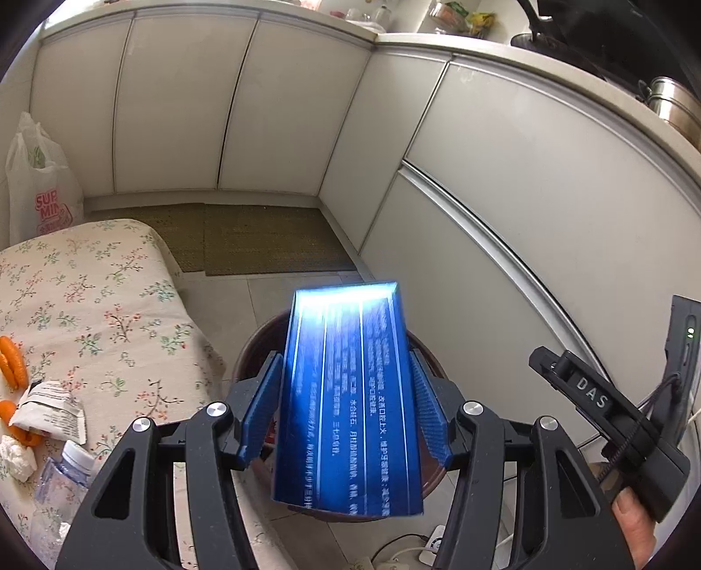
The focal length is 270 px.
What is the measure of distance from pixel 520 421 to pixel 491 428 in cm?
46.3

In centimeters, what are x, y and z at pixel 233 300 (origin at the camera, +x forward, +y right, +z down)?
(65.7, -29.1, 2.5)

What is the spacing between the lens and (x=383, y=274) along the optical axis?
726mm

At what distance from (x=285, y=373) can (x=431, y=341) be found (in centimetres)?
52.3

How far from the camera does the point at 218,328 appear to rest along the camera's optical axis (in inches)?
22.94

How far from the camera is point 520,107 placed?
33.1 cm

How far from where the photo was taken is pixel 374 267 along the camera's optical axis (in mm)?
760

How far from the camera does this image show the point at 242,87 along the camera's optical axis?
2.024ft

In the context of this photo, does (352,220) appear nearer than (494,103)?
No

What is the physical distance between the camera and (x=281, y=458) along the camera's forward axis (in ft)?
0.316

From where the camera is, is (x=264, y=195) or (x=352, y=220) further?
(x=264, y=195)

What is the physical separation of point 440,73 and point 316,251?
68.5cm

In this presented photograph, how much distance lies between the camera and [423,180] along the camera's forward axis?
57.4cm

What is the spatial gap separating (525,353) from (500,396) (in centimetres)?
10.4

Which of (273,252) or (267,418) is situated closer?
(267,418)

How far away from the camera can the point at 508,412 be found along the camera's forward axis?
0.405 m

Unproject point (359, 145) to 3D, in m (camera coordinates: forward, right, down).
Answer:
(0.785, 0.043, -0.467)
